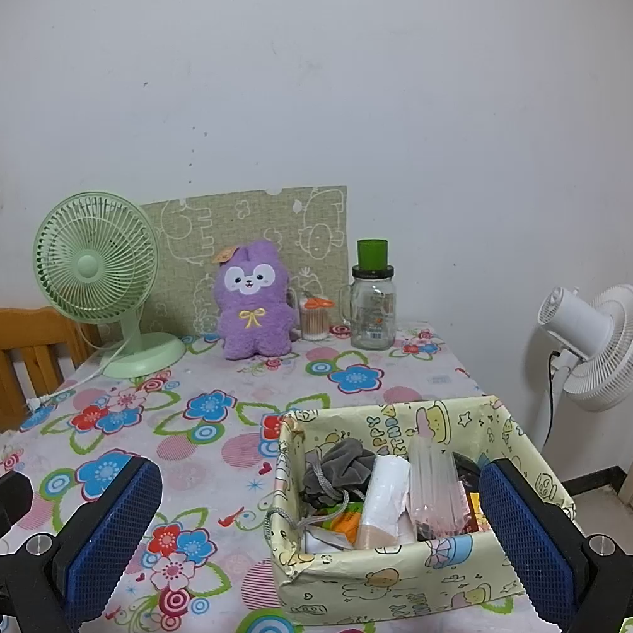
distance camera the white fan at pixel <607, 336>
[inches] 25.1in
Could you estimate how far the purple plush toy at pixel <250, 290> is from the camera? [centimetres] 66.3cm
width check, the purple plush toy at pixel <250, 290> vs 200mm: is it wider no
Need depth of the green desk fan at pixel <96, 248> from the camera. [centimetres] 49.8cm
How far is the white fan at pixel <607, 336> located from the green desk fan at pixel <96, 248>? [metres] 0.942m
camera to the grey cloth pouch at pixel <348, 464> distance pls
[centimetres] 28.7cm
